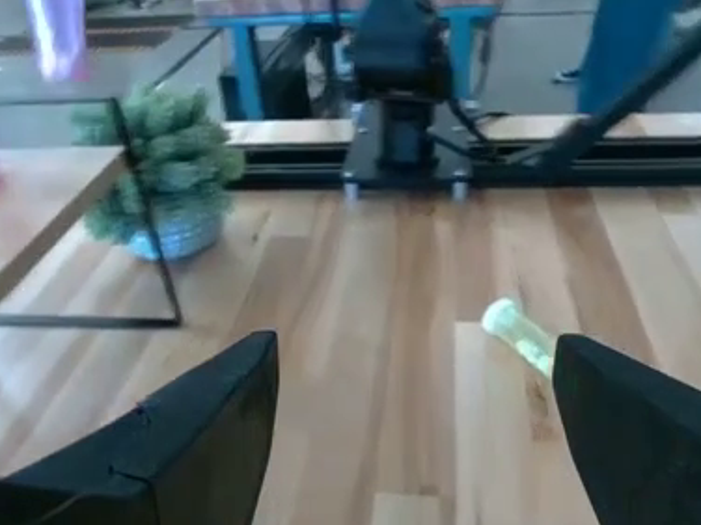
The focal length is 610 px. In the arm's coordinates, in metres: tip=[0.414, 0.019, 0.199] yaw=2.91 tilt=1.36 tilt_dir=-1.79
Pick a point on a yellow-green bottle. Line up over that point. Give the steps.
Yellow-green bottle: at (517, 336)
Where the gripper would land: below the image
Error right in the image ≈ 0.074 m
Error up in the image ≈ 0.240 m
Image right, in the arm's axes = (cos(yaw), sin(yaw)) = (cos(2.91), sin(2.91)) = (-0.973, 0.230)
Image up, in the arm's axes = (-sin(yaw), cos(yaw)) = (-0.230, -0.973)
Move = error right × image right + error up × image up = 0.074 × (-0.973, 0.230) + 0.240 × (-0.230, -0.973) = (-0.127, -0.216) m
Target = tip + move = (0.414, 0.019) + (-0.127, -0.216) = (0.287, -0.197) m
Length of the move = √((-0.127)² + (-0.216)²) = 0.251 m
Lined up before moving (within 0.02 m)? 0.251 ≥ 0.02, so no
